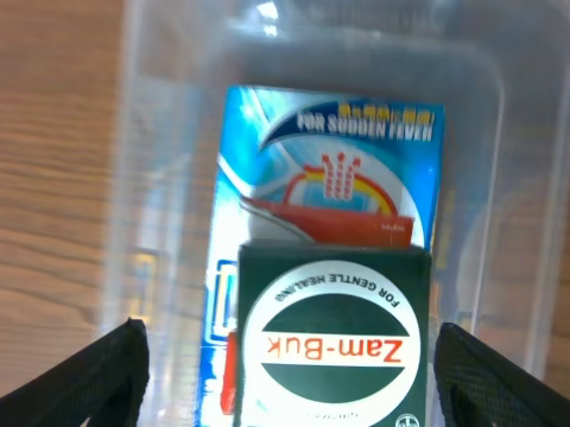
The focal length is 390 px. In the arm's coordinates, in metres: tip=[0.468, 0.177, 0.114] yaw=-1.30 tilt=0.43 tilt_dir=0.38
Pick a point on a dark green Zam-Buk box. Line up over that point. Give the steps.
Dark green Zam-Buk box: pixel (335, 298)
Going straight down, the gripper lands at: (295, 320)
Error right in the image ≈ 0.013 m
Error up in the image ≈ 0.008 m
Image right, in the arm's axes = (cos(yaw), sin(yaw)) = (cos(-1.30), sin(-1.30)) = (0.267, -0.964)
Image up, in the arm's axes = (-sin(yaw), cos(yaw)) = (0.964, 0.267)
Move = error right * image right + error up * image up = 0.013 * (0.267, -0.964) + 0.008 * (0.964, 0.267) = (0.011, -0.010) m
Target = tip + move = (0.468, 0.177) + (0.011, -0.010) = (0.479, 0.167) m
Distance to move = sqrt(0.011^2 + (-0.010)^2) = 0.015 m
Already lined up (within 0.02 m)? 0.015 < 0.02, so yes
